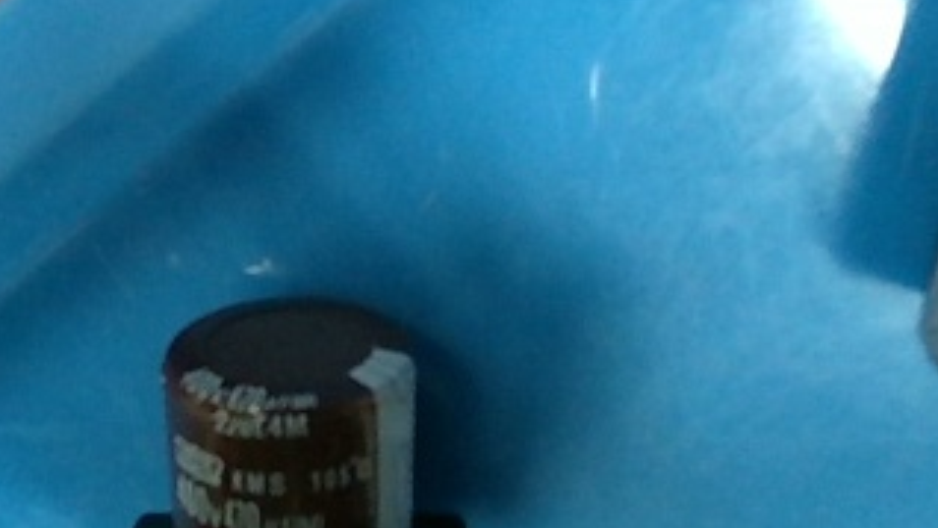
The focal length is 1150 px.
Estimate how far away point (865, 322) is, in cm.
14.2
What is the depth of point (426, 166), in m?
0.142
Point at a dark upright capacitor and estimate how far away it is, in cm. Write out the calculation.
Location: (278, 514)
Edges: (175, 520), (411, 520)
Apparent size = 411 − 175 = 236 px
Physical size ≈ 2.8 cm
Depth = focal length × physical size / apparent size = 1150 × 2.8 / 236 = 13.6 cm
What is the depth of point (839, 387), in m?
0.146
